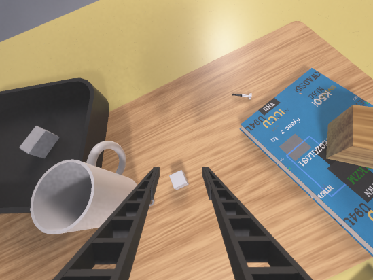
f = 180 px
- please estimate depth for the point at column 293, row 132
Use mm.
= 243
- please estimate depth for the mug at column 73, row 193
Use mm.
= 222
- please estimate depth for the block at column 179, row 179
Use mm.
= 245
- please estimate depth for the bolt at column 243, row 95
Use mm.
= 288
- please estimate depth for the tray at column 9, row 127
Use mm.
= 357
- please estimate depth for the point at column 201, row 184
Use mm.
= 257
